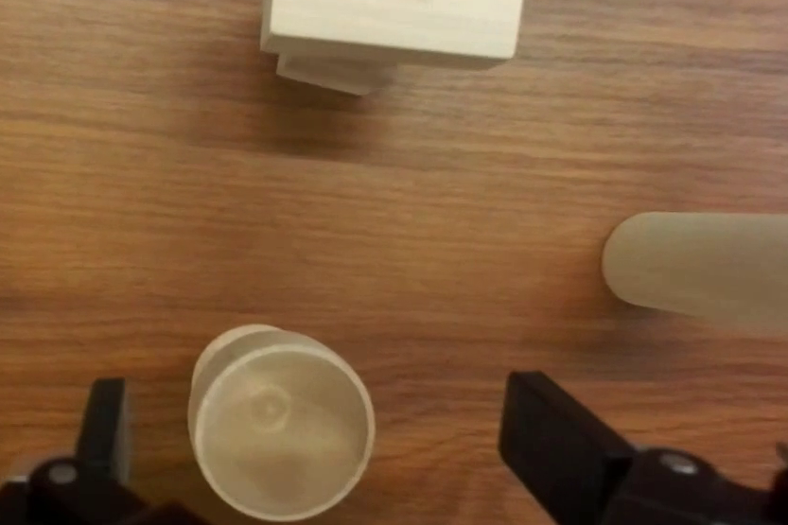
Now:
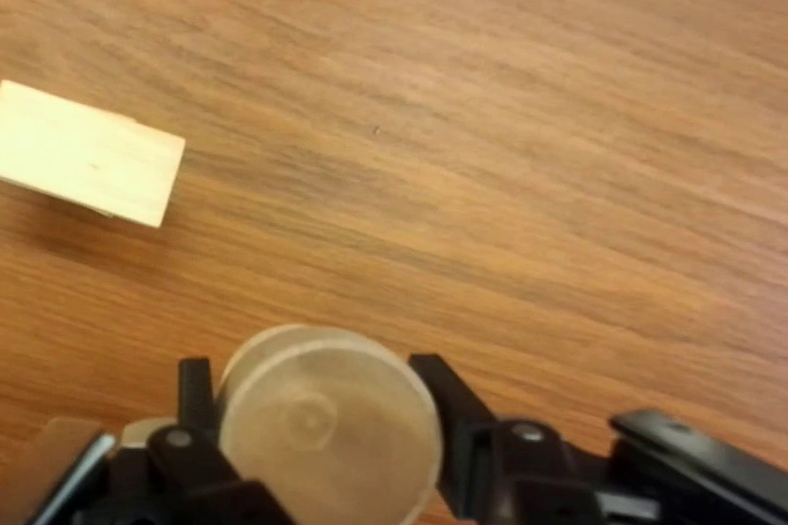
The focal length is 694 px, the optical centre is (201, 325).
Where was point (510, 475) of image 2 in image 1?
on the gripper
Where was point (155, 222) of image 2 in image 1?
[507, 53]
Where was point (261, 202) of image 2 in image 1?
[539, 34]
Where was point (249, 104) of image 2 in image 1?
out of view
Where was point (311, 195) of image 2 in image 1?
[598, 10]
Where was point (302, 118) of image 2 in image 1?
out of view
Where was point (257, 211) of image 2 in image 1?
[536, 46]
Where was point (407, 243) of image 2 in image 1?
[724, 43]
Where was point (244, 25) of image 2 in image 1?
out of view
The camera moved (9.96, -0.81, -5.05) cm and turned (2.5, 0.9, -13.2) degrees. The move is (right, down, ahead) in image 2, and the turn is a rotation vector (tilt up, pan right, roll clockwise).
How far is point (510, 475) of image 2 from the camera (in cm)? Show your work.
Same point in image 1: it moves with the camera, so can't triangulate
Depth by eye ≈ 10.7 cm
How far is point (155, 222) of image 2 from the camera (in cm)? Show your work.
Same point in image 1: (507, 53)
Lens distortion: small
With the camera's turn undone = (507, 53) rotated by (-2.5, -0.9, 13.2) degrees = (539, 163)
Shift in x = 539 - 155 = 384 px
Pixels from centre = 539 - 201 = 338 px
Depth = (focal length · move right - pixels from centre · move ahead) / shift = (694 · 9.96 - 338 · (-5.05)) / 384 = (6912.24 - (-1706.9)) / 384 = 8619.14 / 384 = 22.4 cm
